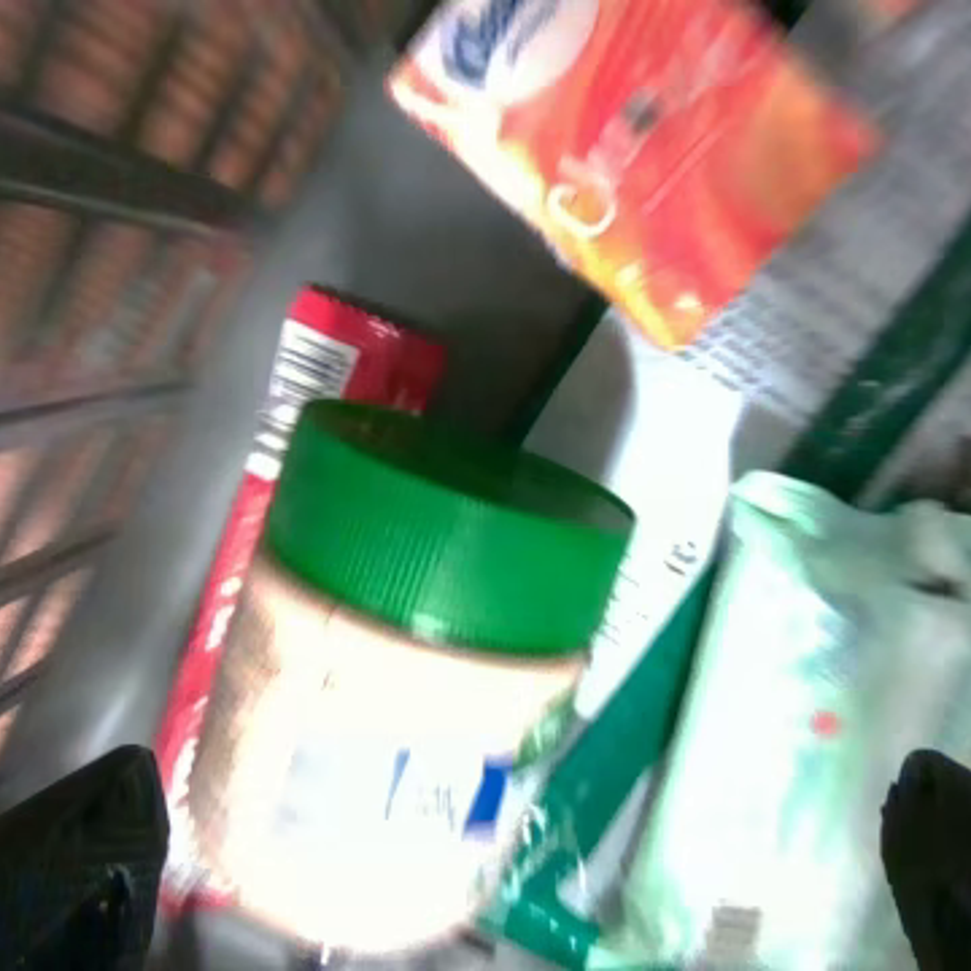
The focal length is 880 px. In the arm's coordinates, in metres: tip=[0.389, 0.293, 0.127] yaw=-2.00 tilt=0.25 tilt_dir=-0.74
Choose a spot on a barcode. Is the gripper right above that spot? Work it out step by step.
Barcode: at (316, 360)
Spot straight below the gripper: (492, 637)
Offset right in the picture ≈ -0.034 m
Offset up in the picture ≈ 0.039 m
Picture right, in the arm's axes = (cos(yaw), sin(yaw)) = (cos(-2.00), sin(-2.00)) = (-0.416, -0.909)
Picture up, in the arm's axes = (-sin(yaw), cos(yaw)) = (0.909, -0.416)
Move = offset right · picture right + offset up · picture up = -0.034 · (-0.416, -0.909) + 0.039 · (0.909, -0.416) = (0.050, 0.015) m
New position = tip + move = (0.389, 0.293) + (0.050, 0.015) = (0.439, 0.308) m
Length of the move = √(0.050² + 0.015²) = 0.052 m
Lined up (within 0.02 m)? 0.052 ≥ 0.02, so no
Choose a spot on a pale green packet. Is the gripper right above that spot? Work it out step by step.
Pale green packet: at (894, 624)
Spot straight below the gripper: (492, 637)
Offset right in the picture ≈ 0.082 m
Offset up in the picture ≈ -0.011 m
Picture right, in the arm's axes = (cos(yaw), sin(yaw)) = (cos(-2.00), sin(-2.00)) = (-0.416, -0.909)
Picture up, in the arm's axes = (-sin(yaw), cos(yaw)) = (0.909, -0.416)
Move = offset right · picture right + offset up · picture up = 0.082 · (-0.416, -0.909) + (-0.011) · (0.909, -0.416) = (-0.044, -0.070) m
New position = tip + move = (0.389, 0.293) + (-0.044, -0.070) = (0.345, 0.223) m
Length of the move = √((-0.044)² + (-0.070)²) = 0.083 m
Lined up (within 0.02 m)? 0.083 ≥ 0.02, so no
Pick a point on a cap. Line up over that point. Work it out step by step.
Cap: at (438, 527)
Spot straight below the gripper: (492, 637)
Offset right in the picture ≈ -0.009 m
Offset up in the picture ≈ 0.018 m
Picture right, in the arm's axes = (cos(yaw), sin(yaw)) = (cos(-2.00), sin(-2.00)) = (-0.416, -0.909)
Picture up, in the arm's axes = (-sin(yaw), cos(yaw)) = (0.909, -0.416)
Move = offset right · picture right + offset up · picture up = -0.009 · (-0.416, -0.909) + 0.018 · (0.909, -0.416) = (0.020, 0.001) m
New position = tip + move = (0.389, 0.293) + (0.020, 0.001) = (0.409, 0.294) m
Length of the move = √(0.020² + 0.001²) = 0.02002 m
Lined up already (within 0.02 m)? 0.02002 ≥ 0.02, so no
